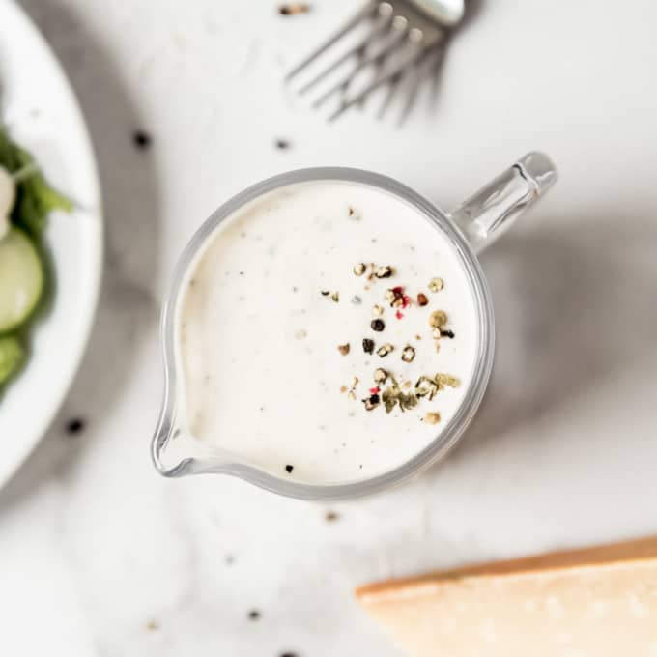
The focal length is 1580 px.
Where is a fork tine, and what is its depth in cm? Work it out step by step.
Pixel: (362, 66)
Endpoints: (313, 106), (405, 34)
Apparent span = sqrt((405 - 313)^2 + (106 - 34)^2) = 117 px
Physical span ≈ 3.7 cm
Depth = focal length * physical span / apparent span = 1580 * 3.7 / 117 = 50.0 cm
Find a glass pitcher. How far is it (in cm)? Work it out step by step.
Pixel: (465, 242)
Endpoints: (160, 473), (555, 169)
Apparent span = sqrt((555 - 160)^2 + (473 - 169)^2) = 498 px
Physical span ≈ 14.0 cm
Depth = focal length * physical span / apparent span = 1580 * 14.0 / 498 = 44.4 cm
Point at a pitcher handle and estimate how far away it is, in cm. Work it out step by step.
Pixel: (504, 199)
Endpoints: (464, 234), (550, 159)
Apparent span = sqrt((550 - 464)^2 + (234 - 159)^2) = 114 px
Physical span ≈ 3.2 cm
Depth = focal length * physical span / apparent span = 1580 * 3.2 / 114 = 44.4 cm
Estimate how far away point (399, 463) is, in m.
0.444
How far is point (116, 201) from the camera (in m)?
0.514
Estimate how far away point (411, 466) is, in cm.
44.3
